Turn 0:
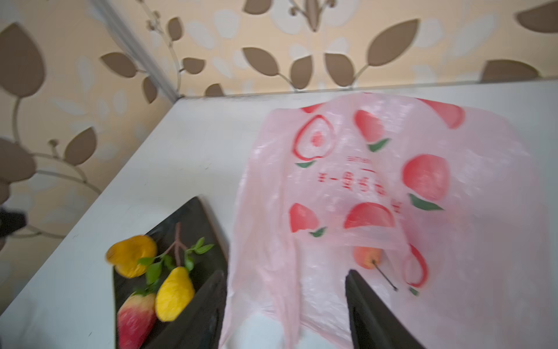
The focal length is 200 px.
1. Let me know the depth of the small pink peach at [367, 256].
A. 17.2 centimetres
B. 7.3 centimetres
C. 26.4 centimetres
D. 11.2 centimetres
C.
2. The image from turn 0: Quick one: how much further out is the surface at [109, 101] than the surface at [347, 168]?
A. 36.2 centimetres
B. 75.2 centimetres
A.
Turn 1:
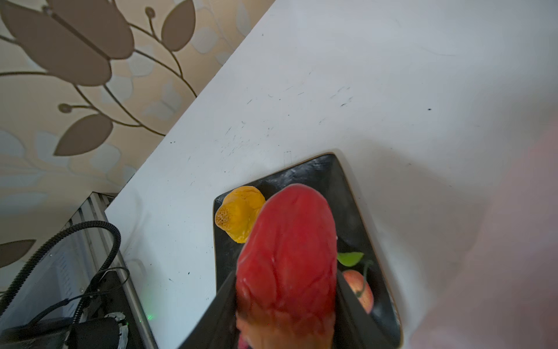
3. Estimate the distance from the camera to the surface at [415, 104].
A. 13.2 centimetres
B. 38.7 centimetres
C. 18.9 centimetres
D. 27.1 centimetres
D.
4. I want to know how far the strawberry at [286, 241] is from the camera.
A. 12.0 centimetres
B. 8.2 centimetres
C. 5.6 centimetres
B.
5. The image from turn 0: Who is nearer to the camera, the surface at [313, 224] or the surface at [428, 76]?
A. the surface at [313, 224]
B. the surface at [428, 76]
A.
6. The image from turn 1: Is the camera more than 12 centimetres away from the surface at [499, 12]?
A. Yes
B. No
A.
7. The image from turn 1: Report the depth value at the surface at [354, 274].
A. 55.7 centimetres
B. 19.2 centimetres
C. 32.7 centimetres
B.
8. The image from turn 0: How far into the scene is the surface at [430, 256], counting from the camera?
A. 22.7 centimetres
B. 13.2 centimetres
A.
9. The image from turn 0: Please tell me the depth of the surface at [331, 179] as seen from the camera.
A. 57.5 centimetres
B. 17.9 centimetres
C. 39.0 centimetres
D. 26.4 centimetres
D.
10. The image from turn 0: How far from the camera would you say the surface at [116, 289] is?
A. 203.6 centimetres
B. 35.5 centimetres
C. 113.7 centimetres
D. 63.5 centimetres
B.
